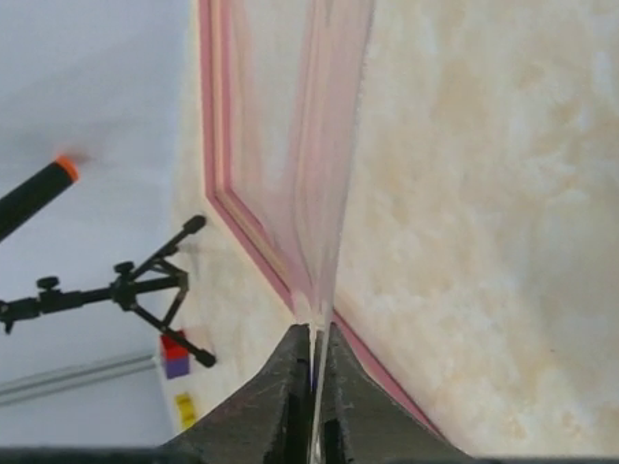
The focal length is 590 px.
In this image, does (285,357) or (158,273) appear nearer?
(285,357)

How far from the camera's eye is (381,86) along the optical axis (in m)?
0.27

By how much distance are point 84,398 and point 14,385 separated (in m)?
0.12

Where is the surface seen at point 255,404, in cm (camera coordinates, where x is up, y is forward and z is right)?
(-2.7, 9.1, -0.8)

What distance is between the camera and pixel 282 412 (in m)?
0.09

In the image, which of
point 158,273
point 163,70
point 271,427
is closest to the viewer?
point 271,427

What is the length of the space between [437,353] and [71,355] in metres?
0.95

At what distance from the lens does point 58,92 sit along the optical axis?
1.979 feet

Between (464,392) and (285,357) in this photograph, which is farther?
(464,392)

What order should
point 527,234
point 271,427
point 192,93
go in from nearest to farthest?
point 271,427 → point 527,234 → point 192,93

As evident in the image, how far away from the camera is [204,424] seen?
0.08 metres

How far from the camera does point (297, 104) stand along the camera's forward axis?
0.35 m

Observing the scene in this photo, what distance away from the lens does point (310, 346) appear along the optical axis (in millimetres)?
125

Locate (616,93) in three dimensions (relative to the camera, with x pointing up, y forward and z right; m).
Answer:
(0.038, 0.160, 0.084)

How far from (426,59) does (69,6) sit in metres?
0.41

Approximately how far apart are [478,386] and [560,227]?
0.08m

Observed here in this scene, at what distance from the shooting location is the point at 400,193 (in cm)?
26.6

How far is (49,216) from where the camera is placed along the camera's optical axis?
74.8 centimetres

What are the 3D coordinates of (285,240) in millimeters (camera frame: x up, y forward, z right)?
(-6, 401, -16)

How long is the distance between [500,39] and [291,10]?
171 millimetres

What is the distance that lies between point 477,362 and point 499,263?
4.6 centimetres

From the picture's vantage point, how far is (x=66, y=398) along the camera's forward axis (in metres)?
1.10

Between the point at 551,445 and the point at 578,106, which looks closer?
the point at 578,106
